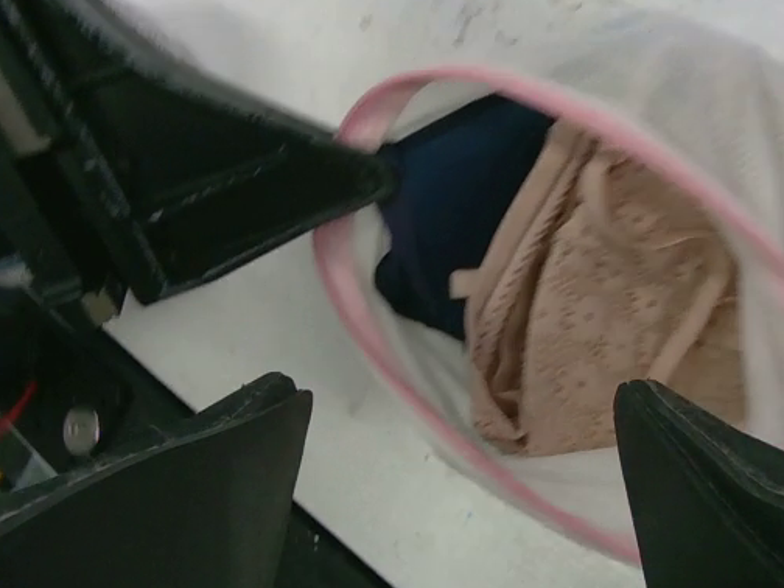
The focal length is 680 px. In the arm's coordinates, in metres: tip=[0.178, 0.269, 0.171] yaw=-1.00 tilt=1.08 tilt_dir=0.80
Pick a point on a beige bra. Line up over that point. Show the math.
Beige bra: pixel (595, 299)
Spot straight below the gripper: (547, 396)
Error right in the picture ≈ 0.017 m
Error up in the picture ≈ 0.030 m
Picture right, in the arm's axes = (cos(yaw), sin(yaw)) = (cos(-1.00), sin(-1.00)) = (0.540, -0.841)
Picture up, in the arm's axes = (-sin(yaw), cos(yaw)) = (0.841, 0.540)
Move = error right · picture right + error up · picture up = 0.017 · (0.540, -0.841) + 0.030 · (0.841, 0.540) = (0.034, 0.002) m
Goal = tip + move = (0.178, 0.269) + (0.034, 0.002) = (0.212, 0.271) m
Length of the move = √(0.034² + 0.002²) = 0.034 m
Lined up already (within 0.02 m)? 0.034 ≥ 0.02, so no
